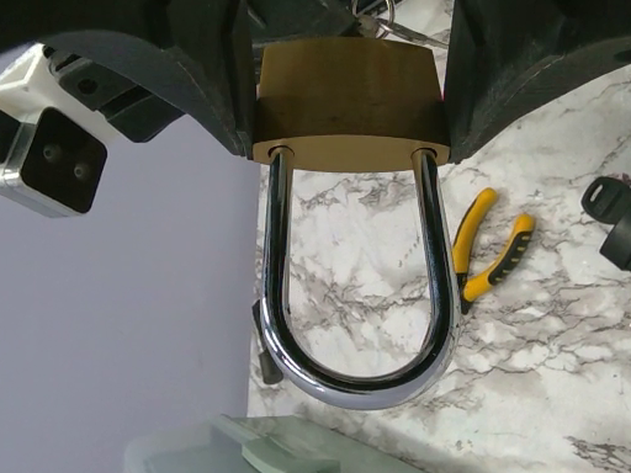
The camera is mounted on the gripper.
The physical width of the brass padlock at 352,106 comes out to forty-six millimetres.
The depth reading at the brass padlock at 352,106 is one hundred thirty-one millimetres.
